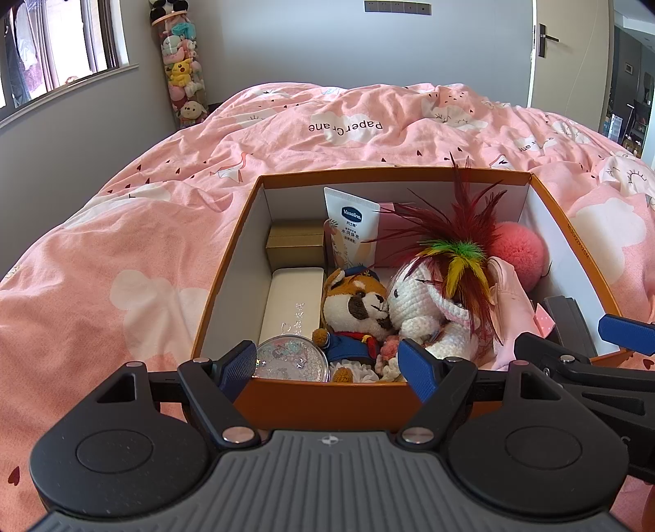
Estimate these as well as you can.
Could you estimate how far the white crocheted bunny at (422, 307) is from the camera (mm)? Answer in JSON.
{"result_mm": 216}
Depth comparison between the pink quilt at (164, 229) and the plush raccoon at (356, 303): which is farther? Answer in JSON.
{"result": "pink quilt"}
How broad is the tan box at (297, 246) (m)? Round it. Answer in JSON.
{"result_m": 0.06}
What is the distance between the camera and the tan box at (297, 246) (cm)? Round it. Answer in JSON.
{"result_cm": 31}
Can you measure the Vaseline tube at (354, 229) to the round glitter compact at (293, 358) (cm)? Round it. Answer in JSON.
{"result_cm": 13}
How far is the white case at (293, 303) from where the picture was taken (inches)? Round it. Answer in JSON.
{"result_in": 11}
